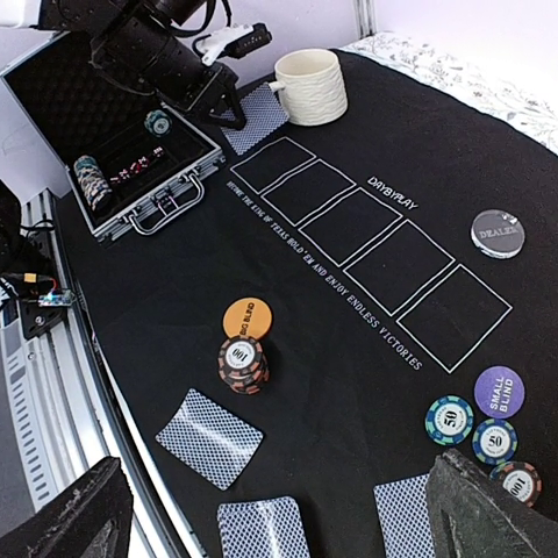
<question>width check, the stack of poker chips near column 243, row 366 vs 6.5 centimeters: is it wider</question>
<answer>no</answer>
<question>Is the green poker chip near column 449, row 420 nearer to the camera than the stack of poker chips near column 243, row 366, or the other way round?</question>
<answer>The nearer one is the green poker chip.</answer>
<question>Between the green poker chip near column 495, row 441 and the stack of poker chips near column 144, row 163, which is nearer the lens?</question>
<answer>The green poker chip, I think.</answer>
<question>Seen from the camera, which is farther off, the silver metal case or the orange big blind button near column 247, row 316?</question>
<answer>My answer is the silver metal case.</answer>
